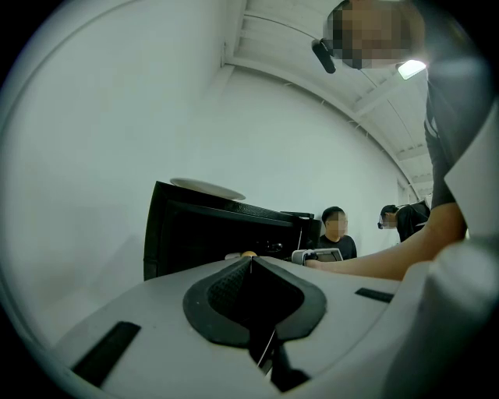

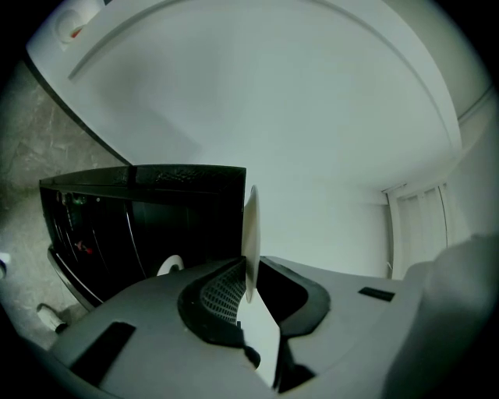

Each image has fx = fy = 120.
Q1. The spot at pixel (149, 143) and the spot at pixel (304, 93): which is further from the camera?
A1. The spot at pixel (149, 143).

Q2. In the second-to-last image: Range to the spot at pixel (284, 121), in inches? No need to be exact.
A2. ~43 in.

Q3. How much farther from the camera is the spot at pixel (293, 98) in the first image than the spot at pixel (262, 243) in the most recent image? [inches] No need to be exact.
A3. 13 in.

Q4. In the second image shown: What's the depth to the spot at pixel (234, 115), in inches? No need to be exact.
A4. ~16 in.

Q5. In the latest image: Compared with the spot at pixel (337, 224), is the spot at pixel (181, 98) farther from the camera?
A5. No.

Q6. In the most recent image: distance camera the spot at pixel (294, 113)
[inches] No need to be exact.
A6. ~15 in.

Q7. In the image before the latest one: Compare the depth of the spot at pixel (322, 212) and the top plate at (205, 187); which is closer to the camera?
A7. The top plate at (205, 187).

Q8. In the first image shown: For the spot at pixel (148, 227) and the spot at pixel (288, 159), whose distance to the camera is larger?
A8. The spot at pixel (288, 159).

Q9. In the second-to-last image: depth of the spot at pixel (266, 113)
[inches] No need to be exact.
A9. ~42 in.

